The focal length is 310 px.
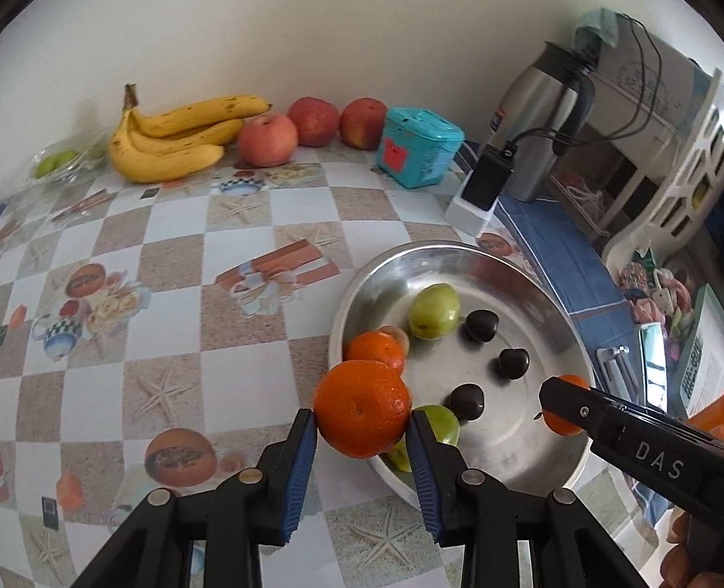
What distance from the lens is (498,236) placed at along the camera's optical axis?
1.149 ft

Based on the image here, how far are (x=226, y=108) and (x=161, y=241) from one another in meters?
0.201

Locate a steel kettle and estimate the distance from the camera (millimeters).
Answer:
[540,121], 346 millimeters

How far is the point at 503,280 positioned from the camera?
0.274 m

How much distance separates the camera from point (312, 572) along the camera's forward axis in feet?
0.415

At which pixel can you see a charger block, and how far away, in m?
(479, 191), 0.310 m

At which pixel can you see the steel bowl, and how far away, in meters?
(576, 460), 0.169 meters

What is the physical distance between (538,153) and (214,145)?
1.437 ft

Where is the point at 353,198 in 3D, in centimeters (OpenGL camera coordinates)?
(-0.9, 10.5, -32.9)

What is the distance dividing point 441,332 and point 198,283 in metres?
0.196

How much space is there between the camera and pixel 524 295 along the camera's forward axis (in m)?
0.270

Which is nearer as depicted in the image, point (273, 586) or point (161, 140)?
point (273, 586)

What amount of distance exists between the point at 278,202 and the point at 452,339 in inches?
8.42

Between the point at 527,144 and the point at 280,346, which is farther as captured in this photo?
the point at 527,144

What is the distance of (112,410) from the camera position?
0.156 meters

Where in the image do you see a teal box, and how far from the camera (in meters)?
(418,148), 0.320 meters

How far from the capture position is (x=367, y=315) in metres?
0.226

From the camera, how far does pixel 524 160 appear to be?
395 millimetres

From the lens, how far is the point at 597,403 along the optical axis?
0.332 ft

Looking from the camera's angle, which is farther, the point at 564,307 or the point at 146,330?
the point at 564,307

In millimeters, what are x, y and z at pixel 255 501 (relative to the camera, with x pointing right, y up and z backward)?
(-28, -53, -65)
